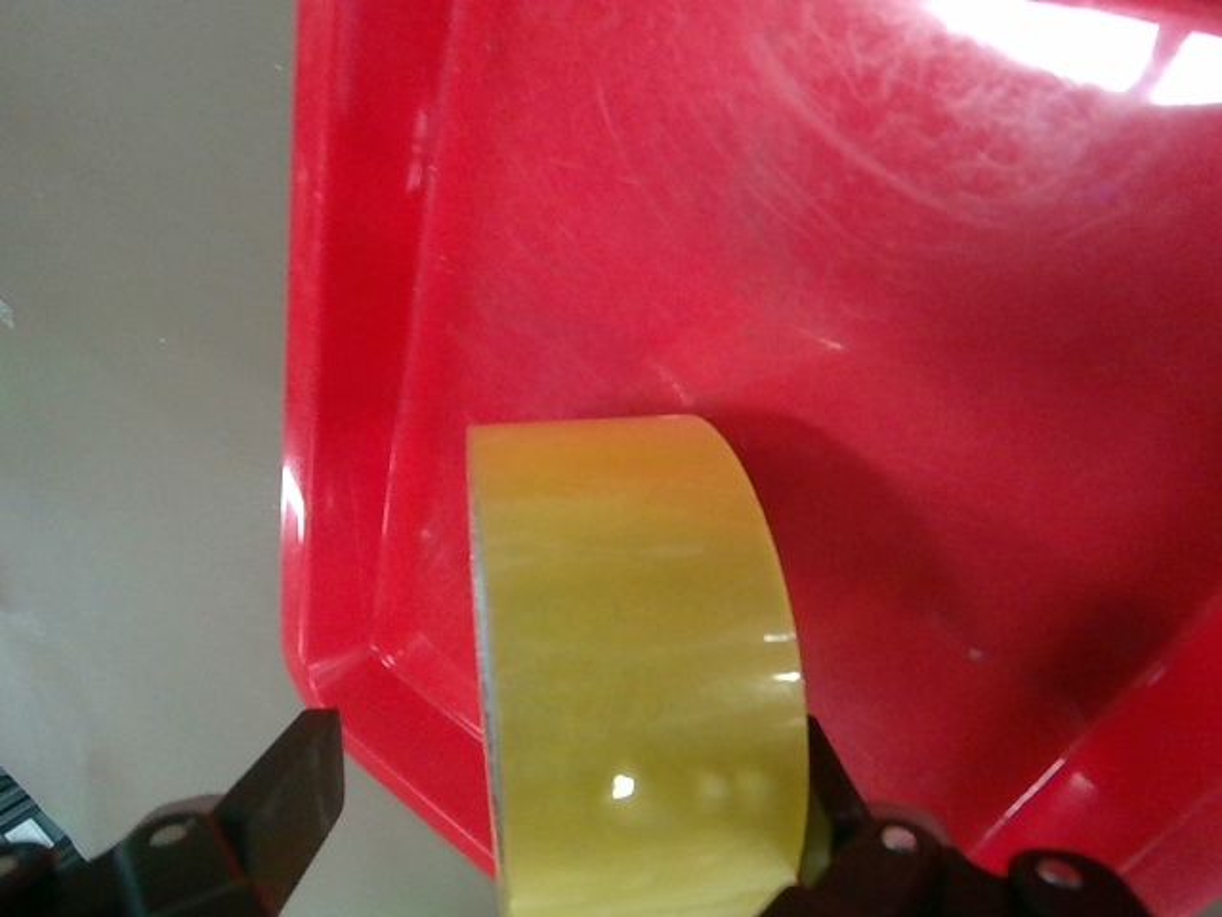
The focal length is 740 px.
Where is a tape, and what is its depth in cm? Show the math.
Location: (642, 671)
Endpoints: (480, 678), (800, 661)
Apparent size = sqrt((800 - 480)^2 + (678 - 661)^2) = 320 px
True size: about 5.3 cm
Distance = focal length * true size / apparent size = 740 * 5.3 / 320 = 12.3 cm
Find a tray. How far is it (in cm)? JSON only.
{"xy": [802, 289], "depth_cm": 16.7}
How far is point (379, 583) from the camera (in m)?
0.298
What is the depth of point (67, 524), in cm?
45.8
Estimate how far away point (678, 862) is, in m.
0.120
